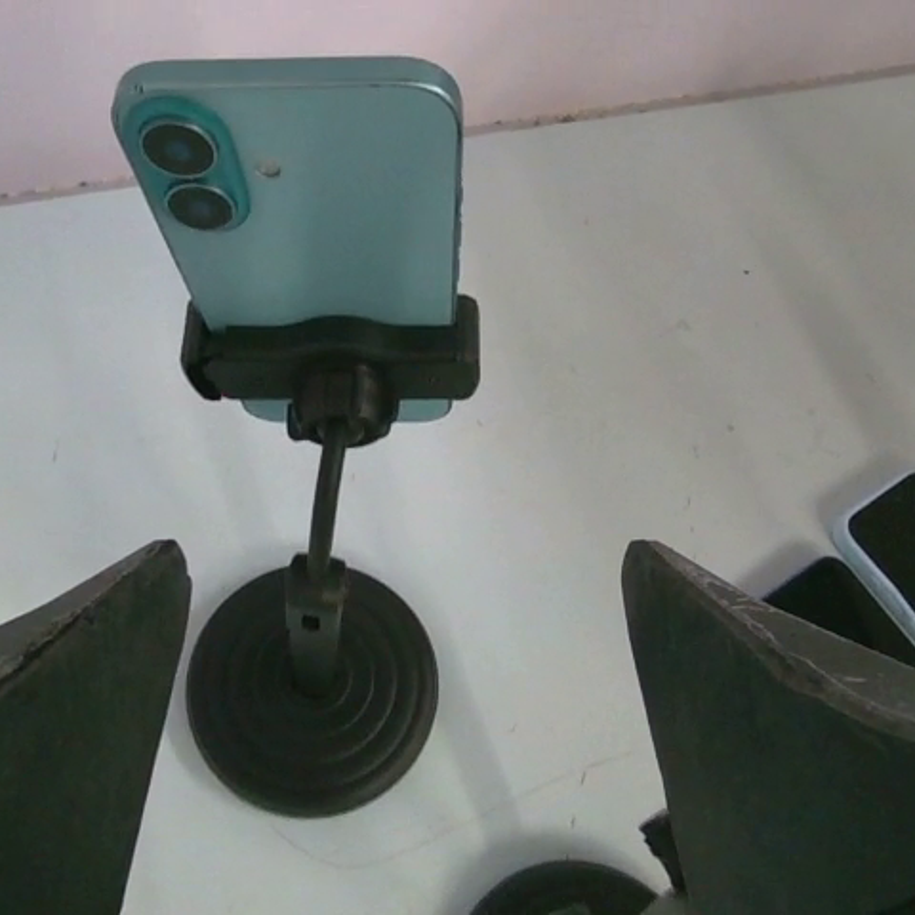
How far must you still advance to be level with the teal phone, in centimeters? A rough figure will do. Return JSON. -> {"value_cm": 8}
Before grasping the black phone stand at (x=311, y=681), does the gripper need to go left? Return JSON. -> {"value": true}
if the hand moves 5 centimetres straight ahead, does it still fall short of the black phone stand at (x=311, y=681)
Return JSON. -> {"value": true}
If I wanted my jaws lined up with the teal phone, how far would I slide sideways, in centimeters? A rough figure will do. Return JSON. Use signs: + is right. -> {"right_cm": -2}
